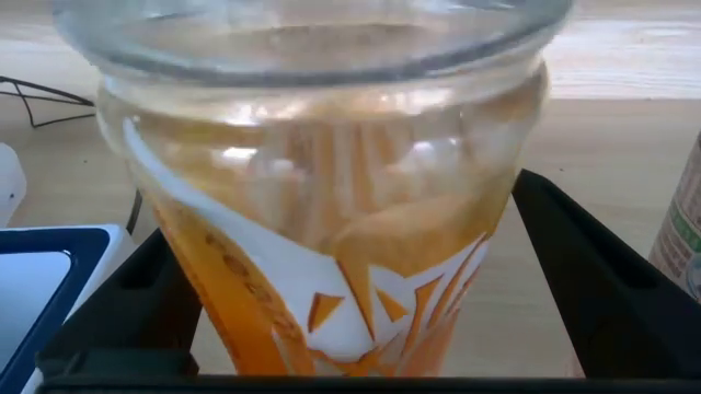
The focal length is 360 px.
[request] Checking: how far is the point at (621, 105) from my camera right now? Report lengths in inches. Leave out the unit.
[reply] 14.8
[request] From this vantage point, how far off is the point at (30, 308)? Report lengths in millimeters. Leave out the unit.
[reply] 141
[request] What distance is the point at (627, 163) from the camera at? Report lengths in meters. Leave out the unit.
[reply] 0.289
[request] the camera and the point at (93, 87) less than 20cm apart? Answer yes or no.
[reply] no
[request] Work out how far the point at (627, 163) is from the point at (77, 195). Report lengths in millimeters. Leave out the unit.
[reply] 454
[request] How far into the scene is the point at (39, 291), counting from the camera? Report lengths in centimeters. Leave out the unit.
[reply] 14.4
